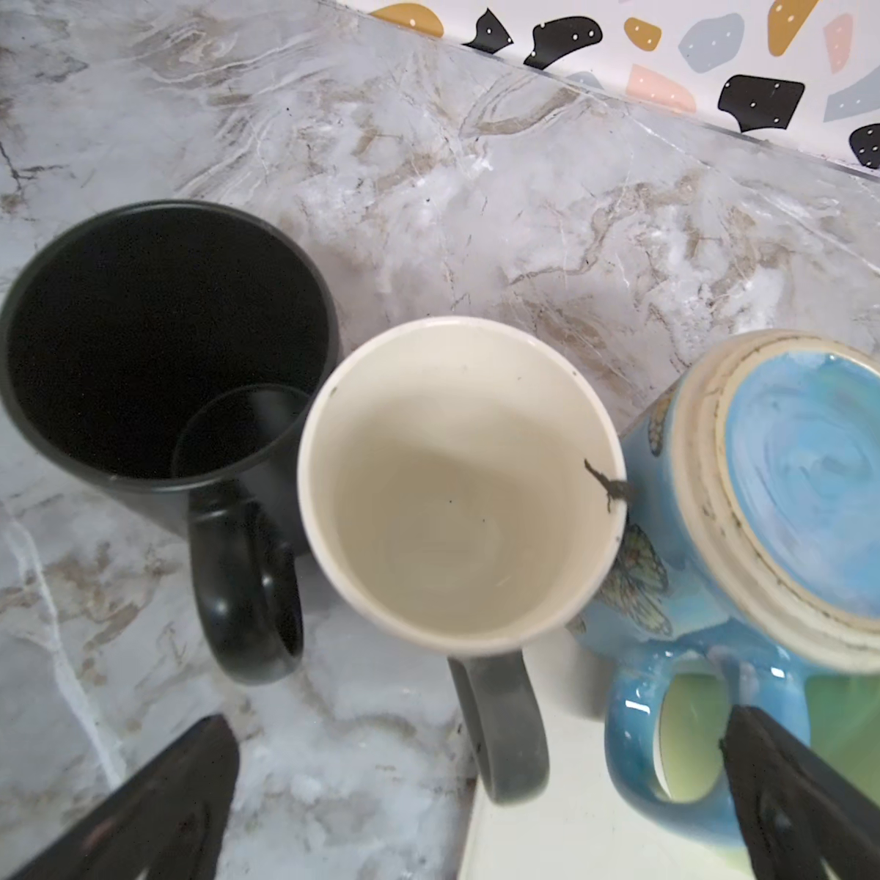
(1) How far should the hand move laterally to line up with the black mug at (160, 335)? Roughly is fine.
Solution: Measured left/right from the fingertips, the black mug at (160, 335) sits 11 cm left.
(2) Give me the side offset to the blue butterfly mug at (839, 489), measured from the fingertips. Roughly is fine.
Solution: The side-to-side move that centers the gripper on the blue butterfly mug at (839, 489) is 8 cm right.
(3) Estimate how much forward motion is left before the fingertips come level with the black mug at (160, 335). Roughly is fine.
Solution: The forward distance from the fingertips along the gripper's axis to the black mug at (160, 335) is 10 cm.
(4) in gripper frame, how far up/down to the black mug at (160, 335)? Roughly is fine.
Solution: The up/down offset of the black mug at (160, 335) from the tool axis, in the gripper's frame, is 5 cm up.
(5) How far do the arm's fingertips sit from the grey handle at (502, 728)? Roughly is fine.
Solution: The grey handle at (502, 728) lies roughly 2 cm from the fingertips.
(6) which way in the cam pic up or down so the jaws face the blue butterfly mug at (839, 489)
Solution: To point right at the blue butterfly mug at (839, 489), the image-frame shift for the gripper is up.
